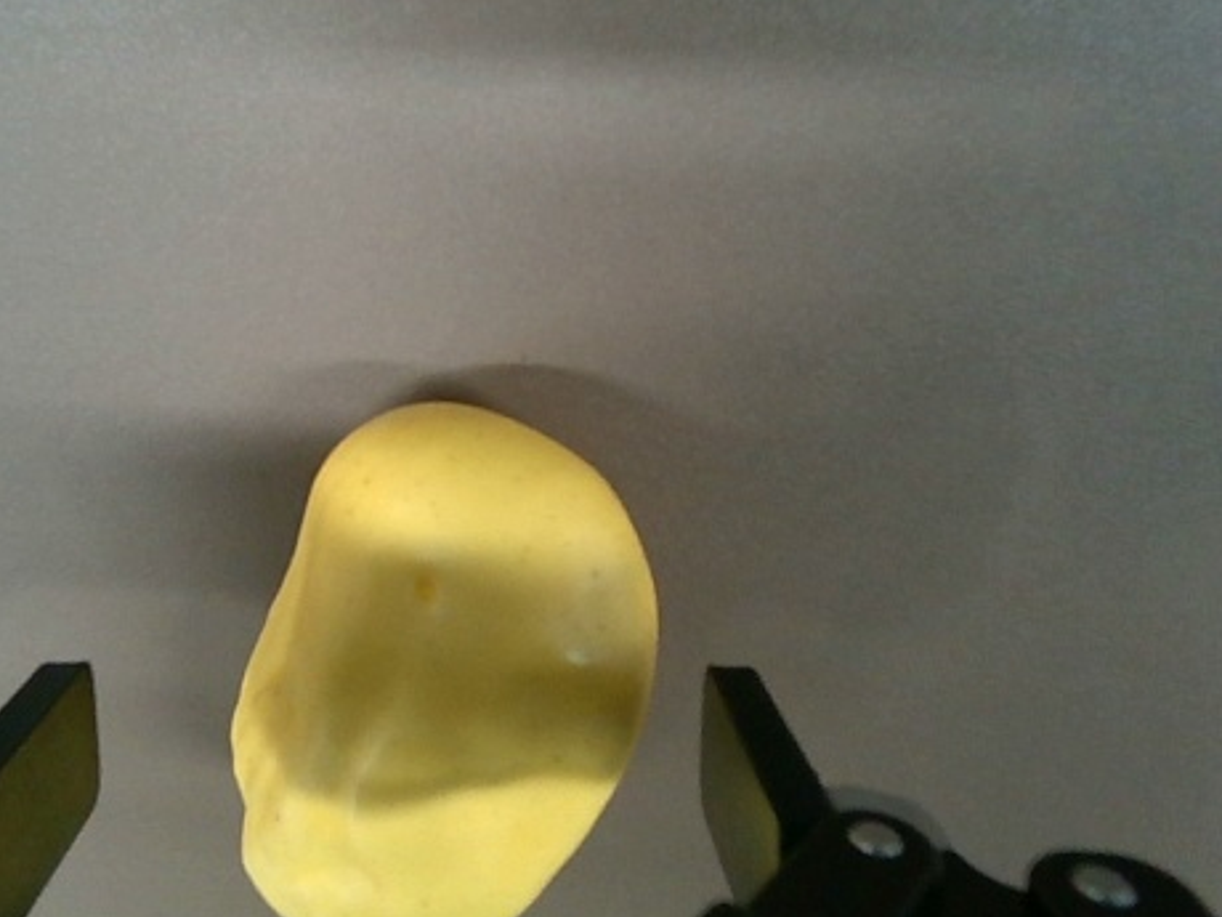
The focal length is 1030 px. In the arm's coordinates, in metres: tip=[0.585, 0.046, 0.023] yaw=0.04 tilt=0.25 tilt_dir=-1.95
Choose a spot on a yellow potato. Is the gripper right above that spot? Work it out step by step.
Yellow potato: pixel (447, 679)
Spot straight below the gripper: (400, 733)
Offset right in the image ≈ 0.011 m
Offset up in the image ≈ 0.026 m
Image right, in the arm's axes = (cos(yaw), sin(yaw)) = (cos(0.04), sin(0.04)) = (0.999, 0.040)
Image up, in the arm's axes = (-sin(yaw), cos(yaw)) = (-0.040, 0.999)
Move = offset right * image right + offset up * image up = 0.011 * (0.999, 0.040) + 0.026 * (-0.040, 0.999) = (0.010, 0.026) m
Goal = tip + move = (0.585, 0.046) + (0.010, 0.026) = (0.595, 0.072) m
Distance to move = sqrt(0.010^2 + 0.026^2) = 0.028 m
Lined up (within 0.02 m)? 0.028 >= 0.02, so no
